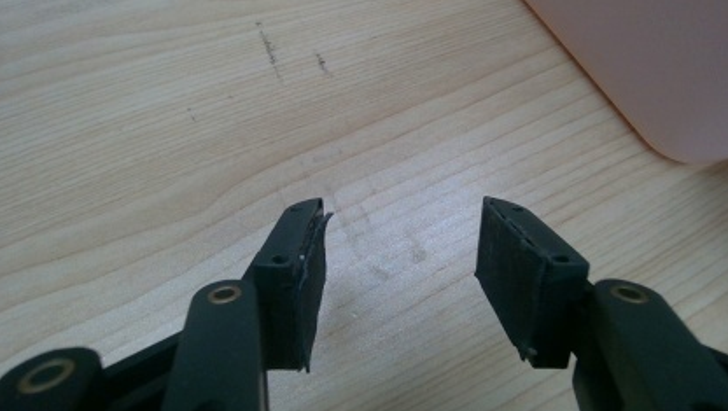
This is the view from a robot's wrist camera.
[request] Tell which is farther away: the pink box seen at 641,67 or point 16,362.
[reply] the pink box seen at 641,67
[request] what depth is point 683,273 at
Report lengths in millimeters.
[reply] 140 millimeters
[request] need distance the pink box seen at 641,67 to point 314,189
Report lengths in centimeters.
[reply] 13.9 centimeters
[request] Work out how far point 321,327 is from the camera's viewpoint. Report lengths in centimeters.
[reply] 13.2 centimeters
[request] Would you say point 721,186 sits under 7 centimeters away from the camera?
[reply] no
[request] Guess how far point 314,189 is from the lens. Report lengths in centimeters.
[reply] 15.2 centimeters
